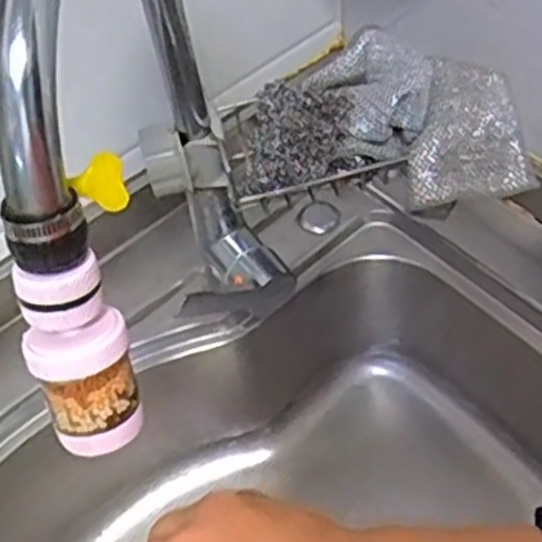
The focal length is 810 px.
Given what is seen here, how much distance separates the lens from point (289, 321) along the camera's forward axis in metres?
0.792

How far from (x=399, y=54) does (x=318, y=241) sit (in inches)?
8.75

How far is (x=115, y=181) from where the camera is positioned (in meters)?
0.345

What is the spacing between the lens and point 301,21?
0.756 meters

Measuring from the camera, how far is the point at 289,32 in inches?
29.91

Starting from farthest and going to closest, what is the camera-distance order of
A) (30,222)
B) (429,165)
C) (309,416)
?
(309,416), (429,165), (30,222)

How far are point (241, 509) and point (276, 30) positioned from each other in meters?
0.514

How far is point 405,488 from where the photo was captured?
0.789m

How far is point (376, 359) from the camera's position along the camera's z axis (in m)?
0.826

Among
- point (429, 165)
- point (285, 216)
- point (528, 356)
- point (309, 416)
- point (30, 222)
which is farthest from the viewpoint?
point (309, 416)

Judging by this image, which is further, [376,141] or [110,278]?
[110,278]

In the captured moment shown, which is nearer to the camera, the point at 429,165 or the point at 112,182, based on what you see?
the point at 112,182

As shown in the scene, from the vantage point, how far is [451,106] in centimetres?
57.3

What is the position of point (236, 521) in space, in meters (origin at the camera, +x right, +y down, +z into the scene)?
(-0.014, 0.107, 0.348)

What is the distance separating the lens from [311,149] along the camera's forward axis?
0.551m

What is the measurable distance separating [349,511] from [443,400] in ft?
0.468

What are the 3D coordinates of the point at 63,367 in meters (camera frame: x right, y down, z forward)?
(-0.087, 0.041, 0.350)

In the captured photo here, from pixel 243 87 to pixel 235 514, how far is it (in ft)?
1.738

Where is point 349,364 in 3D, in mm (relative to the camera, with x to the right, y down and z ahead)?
(81, 97, 834)

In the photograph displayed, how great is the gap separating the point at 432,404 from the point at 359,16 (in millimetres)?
387

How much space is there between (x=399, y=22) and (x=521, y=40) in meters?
0.132

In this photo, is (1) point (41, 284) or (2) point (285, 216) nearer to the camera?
(1) point (41, 284)

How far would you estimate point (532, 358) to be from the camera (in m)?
0.673
